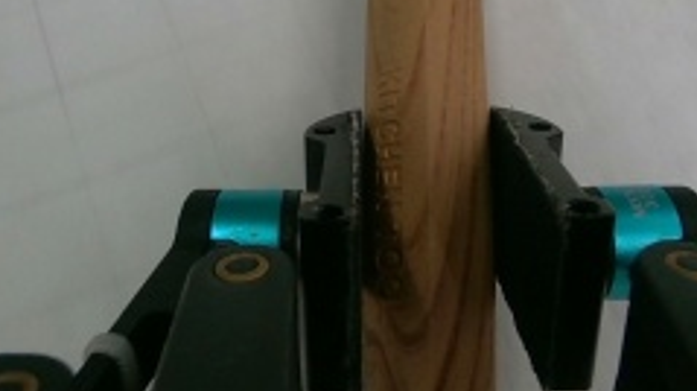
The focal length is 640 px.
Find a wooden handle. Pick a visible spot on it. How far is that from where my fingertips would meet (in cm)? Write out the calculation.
Where the fingertips would meet: at (410, 176), depth: about 11.2 cm
Wooden handle: at (427, 304), depth: about 7.9 cm
Forward = object depth - fingertip depth = 7.9 - 11.2 = -3.3 cm
Right of the fingertips: about -0.1 cm
Down from the fingertips: about 1.4 cm
Straight-line distance = sqrt(forward^2 + right^2 + down^2) = sqrt((-3.3)^2 + (-0.1)^2 + 1.4^2) = 3.6 cm
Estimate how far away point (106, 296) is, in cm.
10.7
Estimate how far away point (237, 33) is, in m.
0.125
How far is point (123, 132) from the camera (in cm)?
11.7
